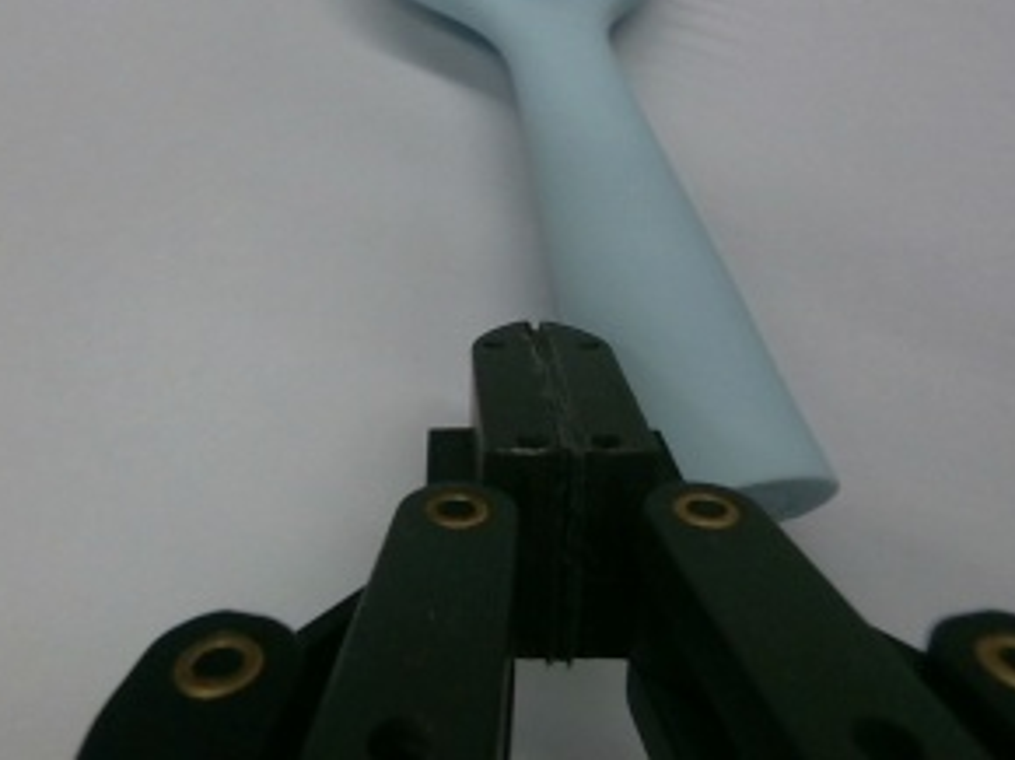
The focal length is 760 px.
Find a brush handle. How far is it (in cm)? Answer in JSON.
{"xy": [642, 281], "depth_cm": 9.7}
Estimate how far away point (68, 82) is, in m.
0.159
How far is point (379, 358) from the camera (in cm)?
13.0
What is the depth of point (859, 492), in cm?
12.2
